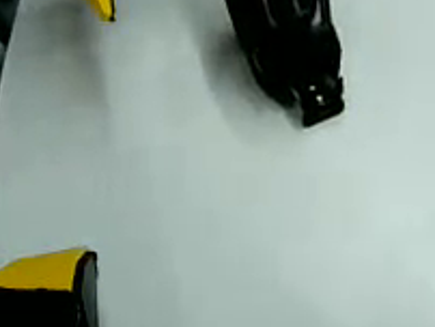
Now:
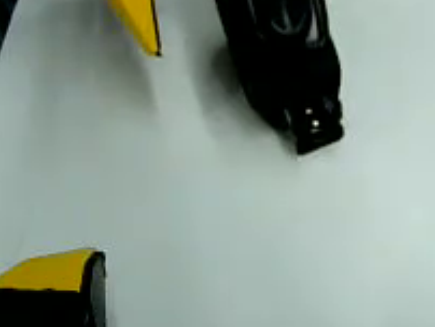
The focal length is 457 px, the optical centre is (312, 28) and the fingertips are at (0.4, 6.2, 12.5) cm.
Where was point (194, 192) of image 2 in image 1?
[206, 170]
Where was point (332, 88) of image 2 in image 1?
[333, 67]
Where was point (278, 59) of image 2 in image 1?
[285, 42]
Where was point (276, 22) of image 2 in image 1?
[287, 8]
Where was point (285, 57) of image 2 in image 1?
[290, 40]
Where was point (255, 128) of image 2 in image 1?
[262, 106]
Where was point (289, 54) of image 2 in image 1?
[295, 38]
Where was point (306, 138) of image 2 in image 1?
[312, 111]
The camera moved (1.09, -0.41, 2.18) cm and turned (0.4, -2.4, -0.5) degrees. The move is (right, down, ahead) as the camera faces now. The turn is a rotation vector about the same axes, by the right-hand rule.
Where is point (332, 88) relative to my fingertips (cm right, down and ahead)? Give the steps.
Same point in image 1: (333, 67)
Lens distortion: small
Corrected for the turn = (333, 67) rotated by (-0.4, 2.4, 0.5) degrees = (352, 71)
Shift in x = 352 - 332 = 20 px
Pixels from centre = 352 - 312 = 40 px
Depth = (focal length * move right - pixels from centre * move ahead) / shift = (457 * 1.09 - 40 * 2.18) / 20 = (498.13 - 87.2) / 20 = 410.93 / 20 = 20.5 cm
Right of the camera = (x - centre x) * depth / focal length = (332 - 312) * 20.5 / 457 = 0.9 cm
Down from the camera = (y - centre y) * depth / focal length = (88 - 28) * 20.5 / 457 = 2.7 cm
From the fingertips = (right, down, depth) - fingertips = (0.9, 2.7, 20.5) - (0.4, 6.2, 12.5) = (0.5, -3.5, 8.0) cm
Would the fingertips close on that exact spot? no
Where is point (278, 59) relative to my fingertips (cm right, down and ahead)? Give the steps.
Same point in image 1: (285, 42)
Lens distortion: small
Corrected for the turn = (285, 42) rotated by (-0.4, 2.4, 0.5) degrees = (304, 45)
Shift in x = 304 - 278 = 26 px
Pixels from centre = 304 - 312 = -8 px
Depth = (focal length * move right - pixels from centre * move ahead) / shift = (457 * 1.09 - (-8) * 2.18) / 26 = (498.13 - (-17.44)) / 26 = 515.57 / 26 = 19.8 cm
Right of the camera = (x - centre x) * depth / focal length = (278 - 312) * 19.8 / 457 = -1.5 cm
Down from the camera = (y - centre y) * depth / focal length = (59 - 28) * 19.8 / 457 = 1.3 cm
From the fingertips = (right, down, depth) - fingertips = (-1.5, 1.3, 19.8) - (0.4, 6.2, 12.5) = (-1.9, -4.9, 7.3) cm
Would the fingertips close on that exact spot? no
